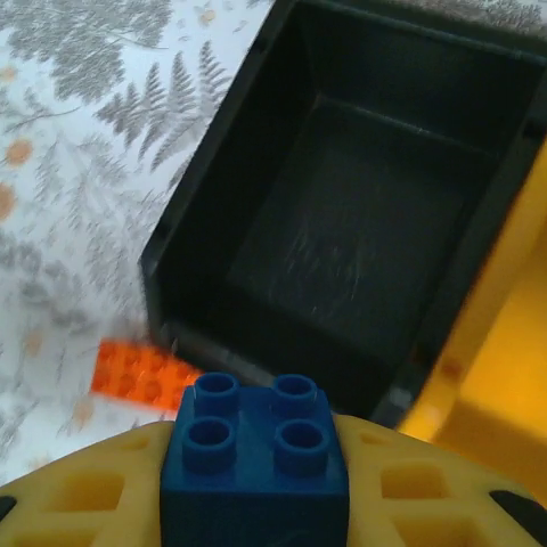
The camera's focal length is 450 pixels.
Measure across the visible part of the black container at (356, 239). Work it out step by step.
True size: about 11.9 cm
Edges: (217, 112), (490, 248)
Apparent size = sqrt((490 - 217)^2 + (248 - 112)^2) = 305 px
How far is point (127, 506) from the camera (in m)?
0.060
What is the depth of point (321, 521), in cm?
6.3
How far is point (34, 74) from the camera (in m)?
0.324
